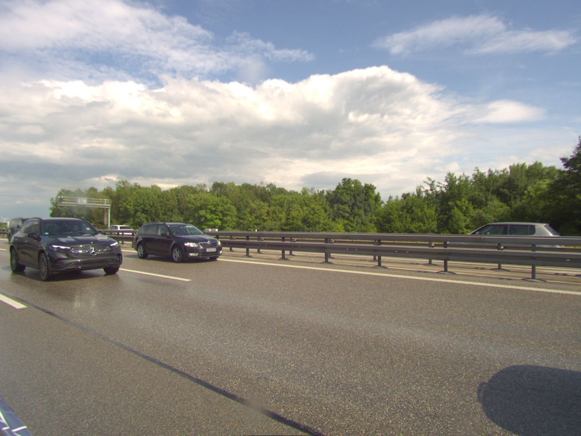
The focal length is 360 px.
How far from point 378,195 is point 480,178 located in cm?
1752

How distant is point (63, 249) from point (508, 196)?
5538cm

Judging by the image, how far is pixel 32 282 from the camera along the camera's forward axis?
9.17 meters

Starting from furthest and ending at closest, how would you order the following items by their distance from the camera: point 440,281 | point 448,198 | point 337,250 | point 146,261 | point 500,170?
point 500,170 → point 448,198 → point 146,261 → point 337,250 → point 440,281

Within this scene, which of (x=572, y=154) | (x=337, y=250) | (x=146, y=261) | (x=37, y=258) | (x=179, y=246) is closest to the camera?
(x=37, y=258)

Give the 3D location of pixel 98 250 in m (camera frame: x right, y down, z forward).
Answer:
(-5.40, 0.89, 10.02)

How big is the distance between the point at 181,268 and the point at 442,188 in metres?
50.3

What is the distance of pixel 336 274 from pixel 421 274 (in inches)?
88.3

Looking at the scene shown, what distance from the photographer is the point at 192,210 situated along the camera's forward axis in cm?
6678

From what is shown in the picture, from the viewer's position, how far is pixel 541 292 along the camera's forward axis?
24.1ft

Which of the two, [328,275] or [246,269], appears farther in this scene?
[246,269]

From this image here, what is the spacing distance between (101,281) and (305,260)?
24.5ft

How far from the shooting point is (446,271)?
1012 cm

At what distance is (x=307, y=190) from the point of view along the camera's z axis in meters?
77.4

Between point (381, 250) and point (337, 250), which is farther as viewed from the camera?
point (337, 250)

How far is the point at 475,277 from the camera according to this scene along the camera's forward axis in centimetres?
940

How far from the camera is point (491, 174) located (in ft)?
199

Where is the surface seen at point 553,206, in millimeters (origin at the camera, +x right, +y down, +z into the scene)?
(20858, -923, 29500)

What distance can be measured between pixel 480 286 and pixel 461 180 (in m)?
49.5

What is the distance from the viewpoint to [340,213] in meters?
66.4

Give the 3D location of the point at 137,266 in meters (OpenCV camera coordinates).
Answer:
(-5.28, 1.62, 12.27)

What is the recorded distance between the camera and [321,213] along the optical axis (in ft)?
200

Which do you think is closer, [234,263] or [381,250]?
[381,250]
